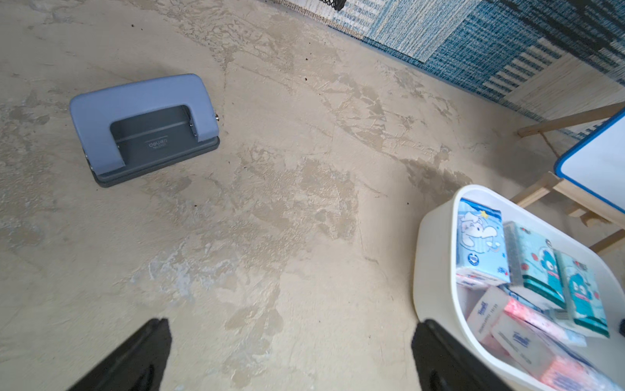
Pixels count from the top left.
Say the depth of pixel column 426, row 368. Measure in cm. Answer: It's roughly 9.6 cm from the lens.
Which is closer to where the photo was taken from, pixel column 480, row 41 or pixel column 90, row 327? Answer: Going with pixel column 90, row 327.
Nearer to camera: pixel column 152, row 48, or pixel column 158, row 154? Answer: Pixel column 158, row 154 is closest.
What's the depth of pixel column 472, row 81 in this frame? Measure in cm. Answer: Roughly 51.3 cm.
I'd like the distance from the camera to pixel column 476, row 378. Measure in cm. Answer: Maybe 7.2 cm.
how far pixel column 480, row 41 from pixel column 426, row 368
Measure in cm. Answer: Roughly 51.7 cm in a straight line.
